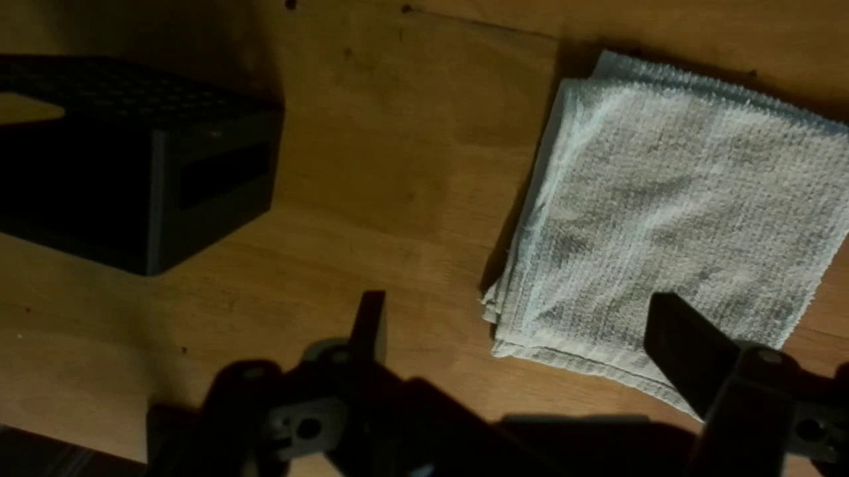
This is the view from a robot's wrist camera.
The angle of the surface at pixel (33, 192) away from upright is 0°.
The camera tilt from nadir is 22°.
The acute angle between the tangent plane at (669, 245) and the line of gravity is 85°.
